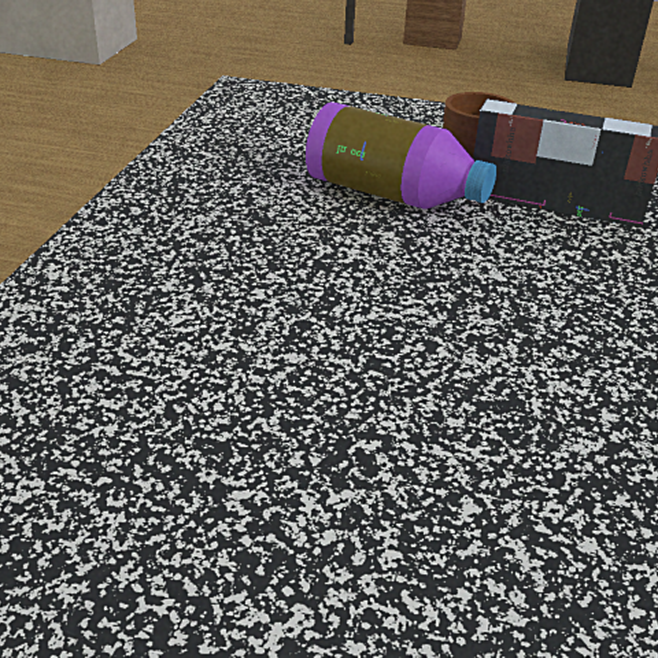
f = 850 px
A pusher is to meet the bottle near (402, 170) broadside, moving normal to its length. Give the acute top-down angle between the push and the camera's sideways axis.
Approximately 62°.

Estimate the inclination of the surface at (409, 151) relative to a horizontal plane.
Approximately 48°.

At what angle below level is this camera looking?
Approximately 36°.

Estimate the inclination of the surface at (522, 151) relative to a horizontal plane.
Approximately 90°.

